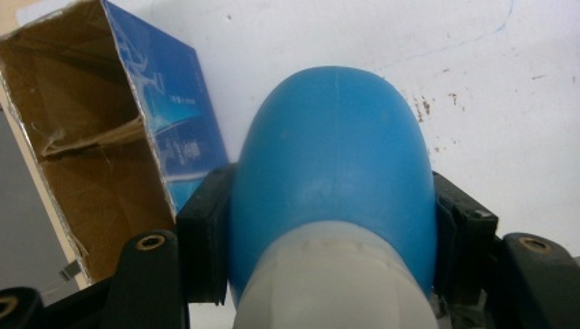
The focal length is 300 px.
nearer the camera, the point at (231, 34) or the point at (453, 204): the point at (453, 204)
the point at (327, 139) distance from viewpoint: 77 mm
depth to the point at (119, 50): 214 mm
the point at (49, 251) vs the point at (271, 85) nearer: the point at (271, 85)
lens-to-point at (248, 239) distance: 76 mm
